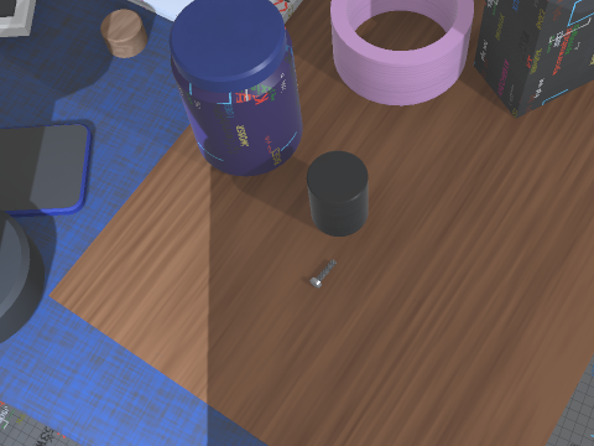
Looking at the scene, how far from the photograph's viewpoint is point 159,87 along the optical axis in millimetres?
611

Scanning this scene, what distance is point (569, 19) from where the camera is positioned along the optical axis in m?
0.49

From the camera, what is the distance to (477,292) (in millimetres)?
519

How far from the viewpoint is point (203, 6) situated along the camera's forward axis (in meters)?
0.49

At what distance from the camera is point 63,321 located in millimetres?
533

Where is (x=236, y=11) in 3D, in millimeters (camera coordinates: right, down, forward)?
(-36, -126, 491)

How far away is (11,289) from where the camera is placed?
507 mm

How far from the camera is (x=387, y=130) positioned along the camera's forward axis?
1.894 ft

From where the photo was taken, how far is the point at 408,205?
21.66 inches

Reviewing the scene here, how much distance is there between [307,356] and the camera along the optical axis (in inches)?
20.06
